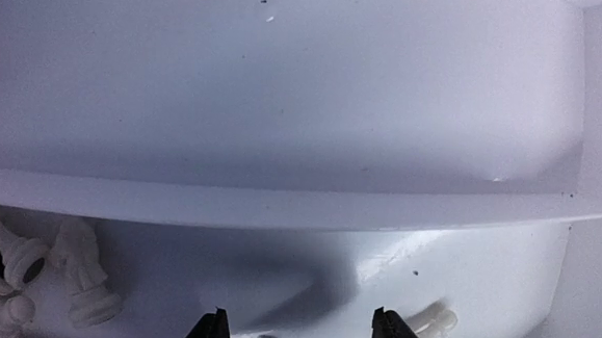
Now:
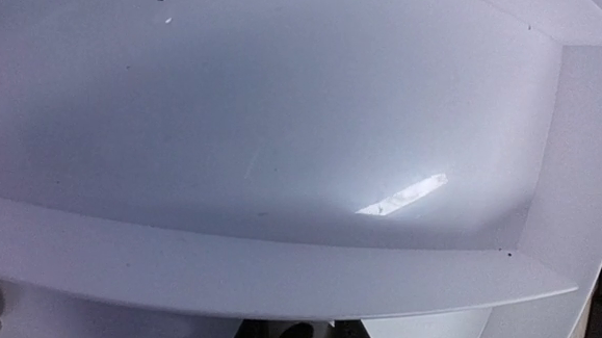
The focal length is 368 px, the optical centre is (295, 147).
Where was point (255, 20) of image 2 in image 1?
[340, 12]
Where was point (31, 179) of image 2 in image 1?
[159, 160]
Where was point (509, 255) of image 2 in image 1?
[572, 196]
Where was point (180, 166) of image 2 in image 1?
[294, 134]
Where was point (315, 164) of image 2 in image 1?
[402, 123]
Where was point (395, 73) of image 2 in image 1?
[452, 44]
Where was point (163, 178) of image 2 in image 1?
[280, 145]
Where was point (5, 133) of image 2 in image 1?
[132, 122]
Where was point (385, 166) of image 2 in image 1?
[456, 121]
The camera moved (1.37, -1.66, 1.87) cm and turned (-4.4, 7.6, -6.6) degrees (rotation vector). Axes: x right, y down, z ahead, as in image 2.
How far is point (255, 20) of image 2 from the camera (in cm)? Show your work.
In image 1: (340, 12)
Lens distortion: too large to triangulate
Estimated depth ≈ 8.0 cm
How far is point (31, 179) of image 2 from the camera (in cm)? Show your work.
In image 1: (159, 160)
Lens distortion: too large to triangulate
Estimated depth ≈ 7.3 cm
